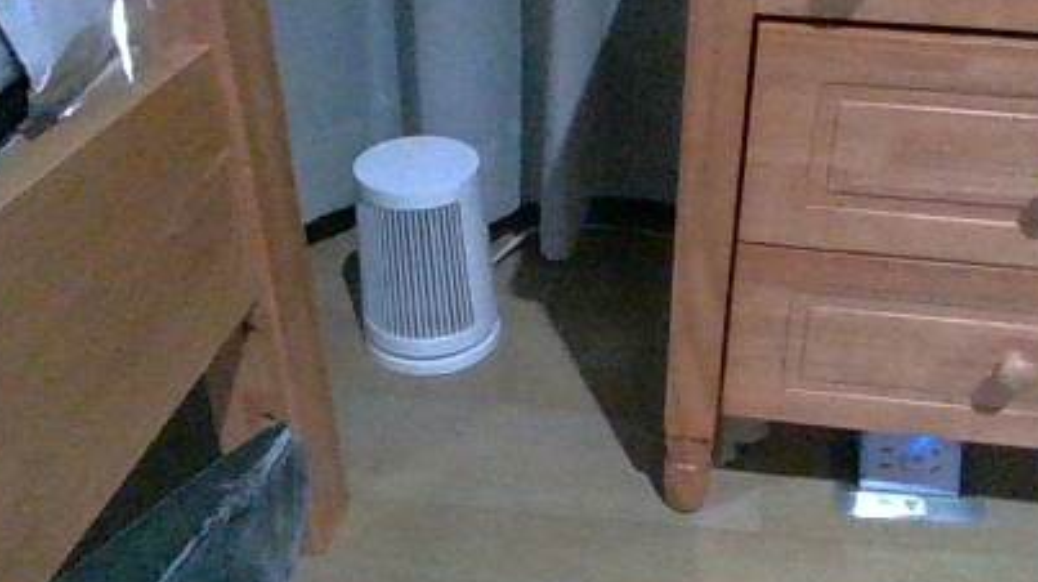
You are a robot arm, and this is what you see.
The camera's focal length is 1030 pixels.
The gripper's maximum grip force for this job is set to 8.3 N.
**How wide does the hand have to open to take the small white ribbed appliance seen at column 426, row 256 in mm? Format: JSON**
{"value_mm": 117}

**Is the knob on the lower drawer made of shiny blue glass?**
No, it looks like wood.

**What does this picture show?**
A white slatted appliance stands on a light wood-look floor between a wooden bed frame or similar furniture and a wooden chest of drawers, with pale curtains behind it.

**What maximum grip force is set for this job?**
The maximum grip force is set to 8.3 N.

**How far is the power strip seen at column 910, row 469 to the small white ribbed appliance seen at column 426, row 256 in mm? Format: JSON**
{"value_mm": 446}

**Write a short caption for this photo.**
A white slatted appliance sits on the floor between pieces of wooden furniture.

